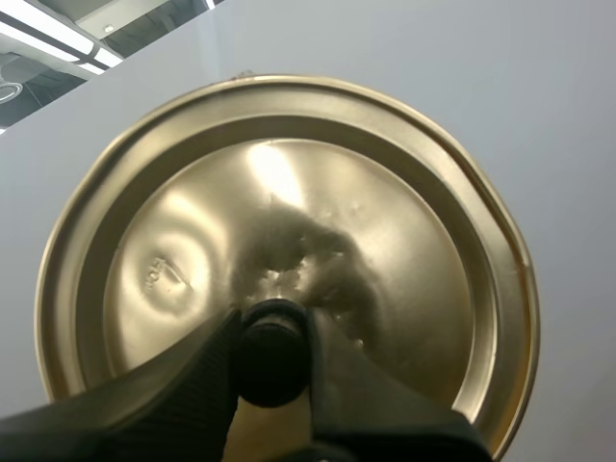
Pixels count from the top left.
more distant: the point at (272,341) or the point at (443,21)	the point at (443,21)
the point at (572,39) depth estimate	0.384 meters
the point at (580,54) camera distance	0.383 meters
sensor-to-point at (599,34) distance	0.383 meters
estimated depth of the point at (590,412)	0.366 meters
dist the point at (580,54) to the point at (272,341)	0.449 meters
